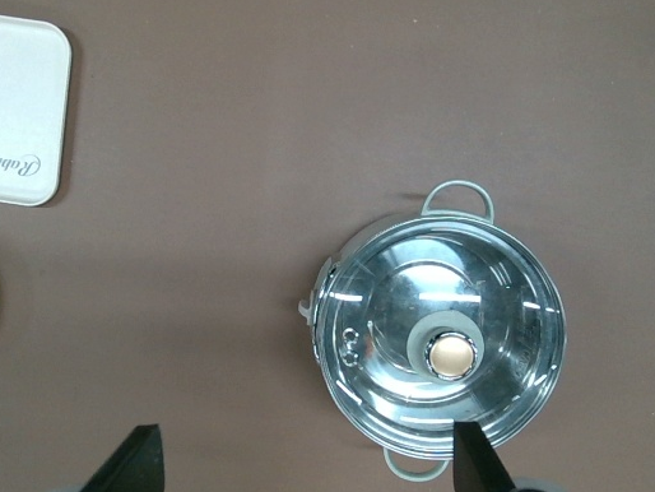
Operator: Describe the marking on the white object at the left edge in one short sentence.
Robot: It has grey, script-style lettering with a circled letter R, which appears upside down.
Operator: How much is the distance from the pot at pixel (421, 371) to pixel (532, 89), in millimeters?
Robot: ~368 mm
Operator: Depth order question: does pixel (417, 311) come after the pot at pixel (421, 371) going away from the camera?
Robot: yes
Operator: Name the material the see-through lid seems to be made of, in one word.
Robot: Glass
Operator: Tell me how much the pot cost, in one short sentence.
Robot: I can't tell what the pot cost from the photo.
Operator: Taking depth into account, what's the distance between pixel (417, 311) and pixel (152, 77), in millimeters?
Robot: ~423 mm
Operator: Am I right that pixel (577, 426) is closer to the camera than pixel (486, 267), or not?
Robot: no
